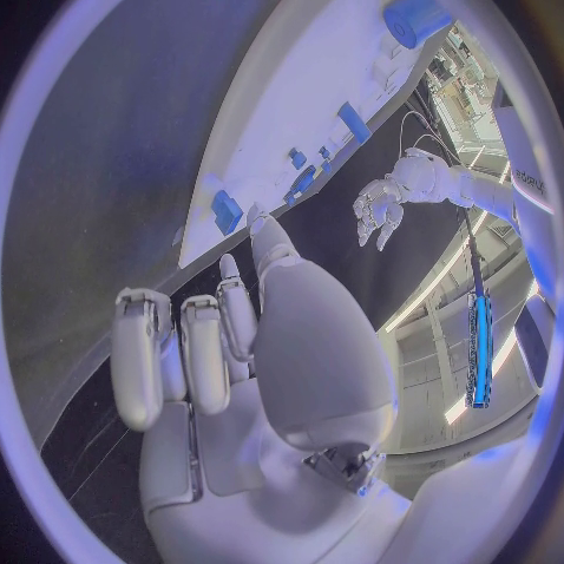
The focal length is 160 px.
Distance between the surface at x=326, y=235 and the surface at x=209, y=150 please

roughly 1113 millimeters

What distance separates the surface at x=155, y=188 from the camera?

roughly 63 millimeters

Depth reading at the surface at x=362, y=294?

roughly 1259 millimeters

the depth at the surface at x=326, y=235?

roughly 1105 millimeters

